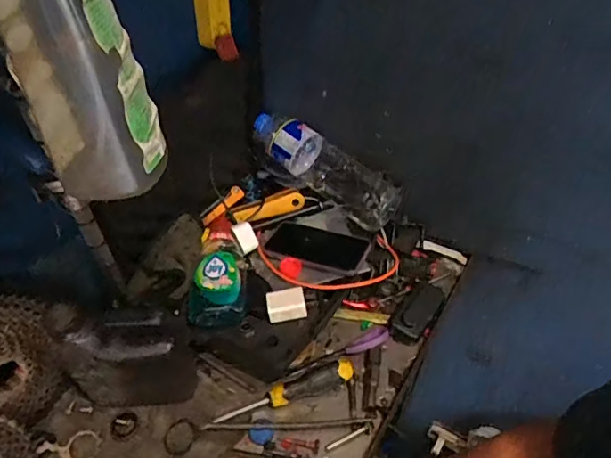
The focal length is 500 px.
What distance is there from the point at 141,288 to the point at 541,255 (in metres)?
0.60

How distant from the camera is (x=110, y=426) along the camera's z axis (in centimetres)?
61.6

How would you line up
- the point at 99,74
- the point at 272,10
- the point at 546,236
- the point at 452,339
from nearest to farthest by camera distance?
the point at 99,74 < the point at 272,10 < the point at 546,236 < the point at 452,339

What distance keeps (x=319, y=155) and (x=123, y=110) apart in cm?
55.4

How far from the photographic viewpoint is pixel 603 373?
36.75 inches

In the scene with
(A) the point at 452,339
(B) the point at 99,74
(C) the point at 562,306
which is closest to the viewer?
(B) the point at 99,74

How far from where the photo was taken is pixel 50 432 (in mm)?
608

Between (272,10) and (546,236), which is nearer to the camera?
(272,10)

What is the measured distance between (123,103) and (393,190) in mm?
566

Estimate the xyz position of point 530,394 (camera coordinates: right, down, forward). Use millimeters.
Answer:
(450, 330, 1003)

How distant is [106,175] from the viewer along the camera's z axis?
0.944 ft

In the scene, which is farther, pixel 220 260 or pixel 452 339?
pixel 452 339

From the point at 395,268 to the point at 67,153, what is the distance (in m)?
0.56

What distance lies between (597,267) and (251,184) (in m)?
0.58

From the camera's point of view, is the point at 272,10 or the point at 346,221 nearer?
the point at 272,10

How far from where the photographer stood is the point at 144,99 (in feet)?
0.94

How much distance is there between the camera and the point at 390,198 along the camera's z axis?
0.74 metres

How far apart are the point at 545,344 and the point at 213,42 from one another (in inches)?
30.63

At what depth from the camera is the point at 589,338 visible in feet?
2.94

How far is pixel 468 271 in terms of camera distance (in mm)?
824

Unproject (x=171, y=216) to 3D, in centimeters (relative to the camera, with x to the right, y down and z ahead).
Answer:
(-19.9, -1.9, 74.4)

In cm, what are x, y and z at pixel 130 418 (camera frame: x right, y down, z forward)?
(-21.8, 23.5, 62.4)

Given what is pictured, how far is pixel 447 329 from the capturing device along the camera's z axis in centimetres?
96.0
